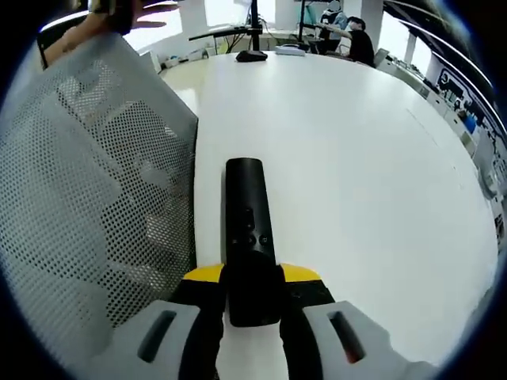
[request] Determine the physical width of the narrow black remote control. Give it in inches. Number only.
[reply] 1.4
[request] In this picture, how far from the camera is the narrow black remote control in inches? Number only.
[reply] 4.3
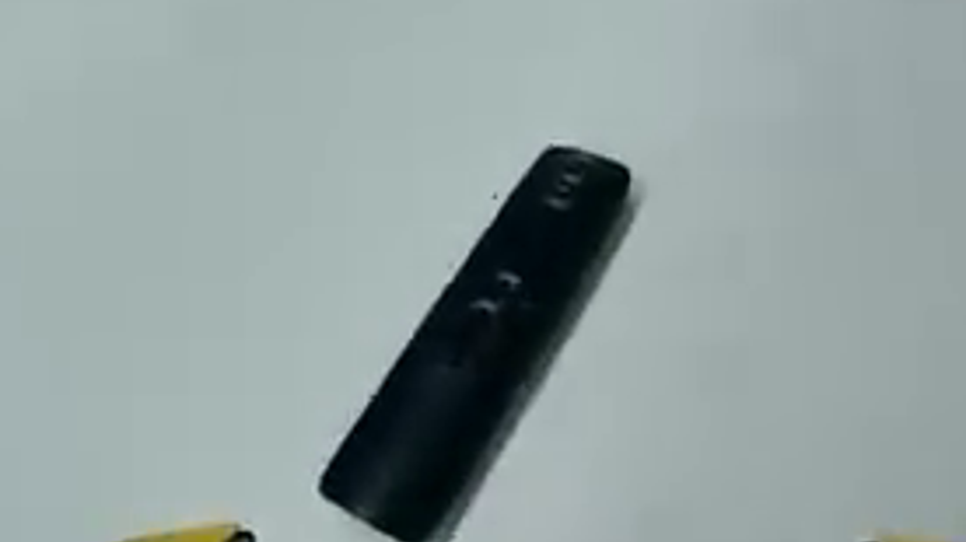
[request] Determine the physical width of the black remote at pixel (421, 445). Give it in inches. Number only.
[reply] 1.4
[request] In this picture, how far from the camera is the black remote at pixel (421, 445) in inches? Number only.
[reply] 8.0
